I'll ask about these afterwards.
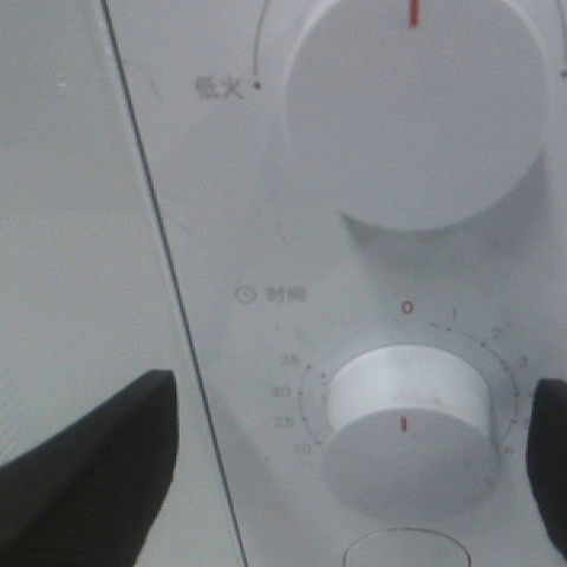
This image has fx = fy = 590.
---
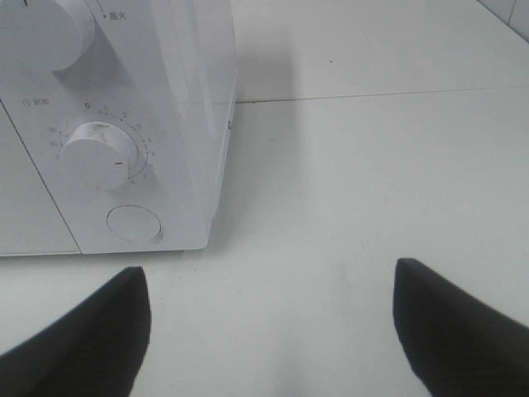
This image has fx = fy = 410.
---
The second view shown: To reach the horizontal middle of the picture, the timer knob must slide right.
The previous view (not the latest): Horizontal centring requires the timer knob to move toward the left.
